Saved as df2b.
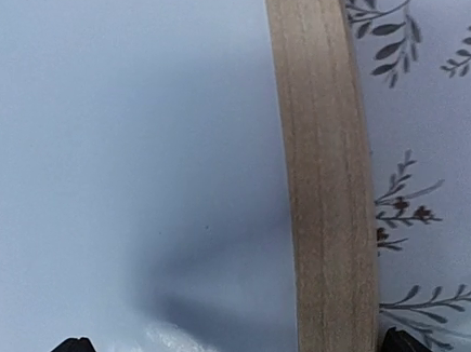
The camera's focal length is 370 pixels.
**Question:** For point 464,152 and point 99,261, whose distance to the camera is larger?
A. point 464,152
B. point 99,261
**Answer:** B. point 99,261

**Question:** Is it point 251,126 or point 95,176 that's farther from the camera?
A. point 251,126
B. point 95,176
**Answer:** B. point 95,176

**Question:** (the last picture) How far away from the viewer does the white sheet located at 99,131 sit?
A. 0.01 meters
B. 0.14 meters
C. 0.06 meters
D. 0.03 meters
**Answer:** B. 0.14 meters

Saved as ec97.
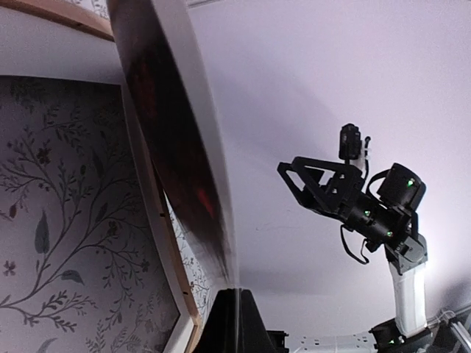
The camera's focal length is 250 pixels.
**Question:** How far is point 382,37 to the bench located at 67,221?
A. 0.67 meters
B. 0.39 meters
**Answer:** A. 0.67 meters

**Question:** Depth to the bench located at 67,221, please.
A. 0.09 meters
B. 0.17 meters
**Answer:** B. 0.17 meters

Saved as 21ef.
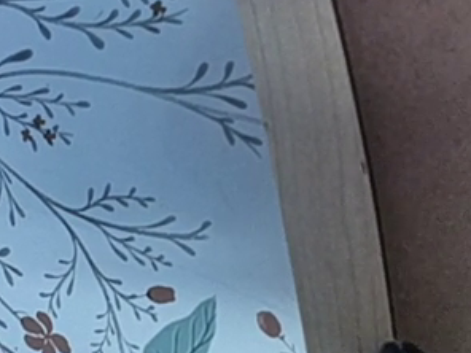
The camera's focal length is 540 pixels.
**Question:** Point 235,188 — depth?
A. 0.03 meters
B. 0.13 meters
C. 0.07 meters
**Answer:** B. 0.13 meters

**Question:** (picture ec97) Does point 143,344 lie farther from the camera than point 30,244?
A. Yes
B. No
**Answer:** A. Yes

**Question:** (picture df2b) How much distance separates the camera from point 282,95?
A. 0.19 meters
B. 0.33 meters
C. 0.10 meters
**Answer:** C. 0.10 meters

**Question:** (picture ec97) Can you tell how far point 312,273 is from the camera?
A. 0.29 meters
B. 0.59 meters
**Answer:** B. 0.59 meters

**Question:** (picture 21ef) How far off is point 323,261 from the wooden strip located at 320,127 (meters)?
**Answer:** 0.03 meters

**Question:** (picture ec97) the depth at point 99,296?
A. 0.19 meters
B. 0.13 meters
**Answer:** A. 0.19 meters

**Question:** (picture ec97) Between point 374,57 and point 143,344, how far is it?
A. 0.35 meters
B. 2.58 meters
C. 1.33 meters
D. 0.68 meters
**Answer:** D. 0.68 meters

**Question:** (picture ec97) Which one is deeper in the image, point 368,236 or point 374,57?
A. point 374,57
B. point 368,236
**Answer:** A. point 374,57

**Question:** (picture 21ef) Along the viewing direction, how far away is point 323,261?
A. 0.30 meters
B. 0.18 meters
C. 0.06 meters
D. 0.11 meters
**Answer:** D. 0.11 meters

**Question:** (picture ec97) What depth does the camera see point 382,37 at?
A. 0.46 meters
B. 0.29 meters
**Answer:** A. 0.46 meters

